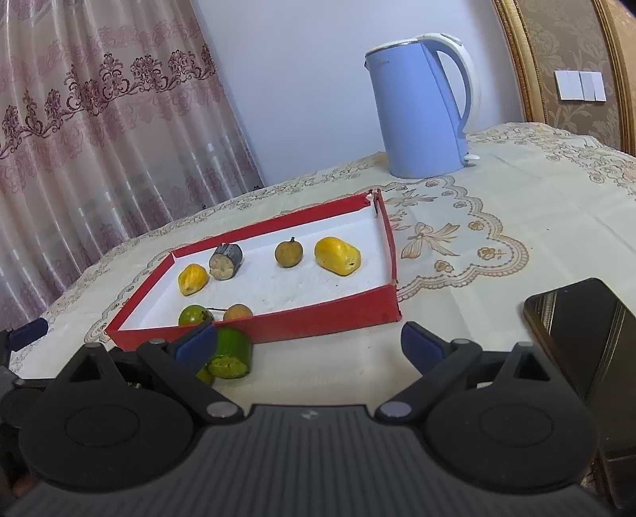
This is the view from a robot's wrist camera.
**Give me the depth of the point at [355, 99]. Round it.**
108 centimetres.

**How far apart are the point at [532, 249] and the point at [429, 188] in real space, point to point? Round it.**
22 centimetres.

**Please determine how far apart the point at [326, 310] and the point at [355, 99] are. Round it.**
110 centimetres.

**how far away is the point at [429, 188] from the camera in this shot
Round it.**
41 centimetres.

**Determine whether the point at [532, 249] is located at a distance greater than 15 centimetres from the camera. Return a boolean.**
True

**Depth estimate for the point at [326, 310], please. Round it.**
21 centimetres.

